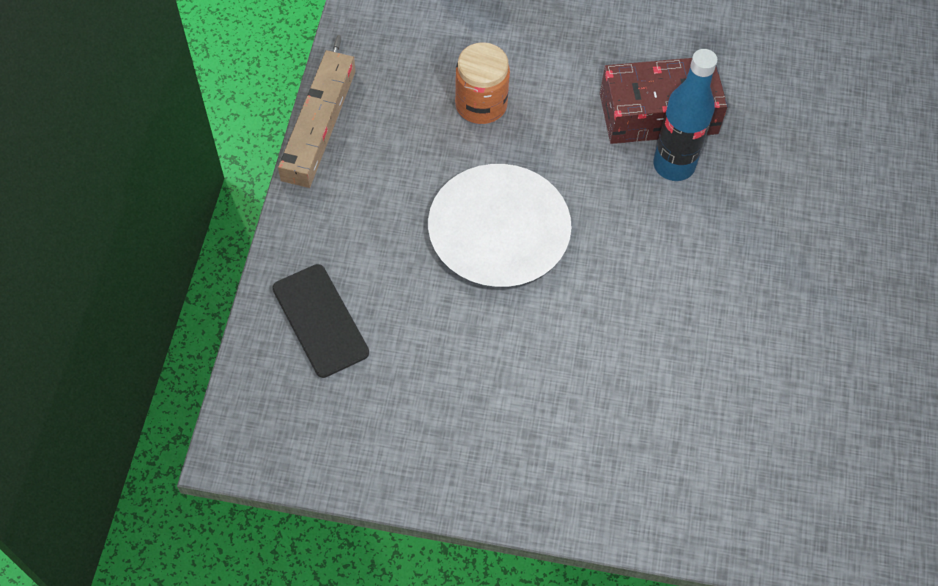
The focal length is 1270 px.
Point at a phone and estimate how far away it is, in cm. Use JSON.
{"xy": [320, 321], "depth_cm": 163.9}
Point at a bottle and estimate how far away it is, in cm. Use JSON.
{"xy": [687, 120], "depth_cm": 163.8}
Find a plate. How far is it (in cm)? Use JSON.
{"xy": [499, 225], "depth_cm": 171.7}
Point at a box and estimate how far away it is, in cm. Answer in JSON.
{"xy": [647, 98], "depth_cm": 174.4}
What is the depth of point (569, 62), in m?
1.85
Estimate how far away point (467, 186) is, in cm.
173.6
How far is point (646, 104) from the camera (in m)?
1.74
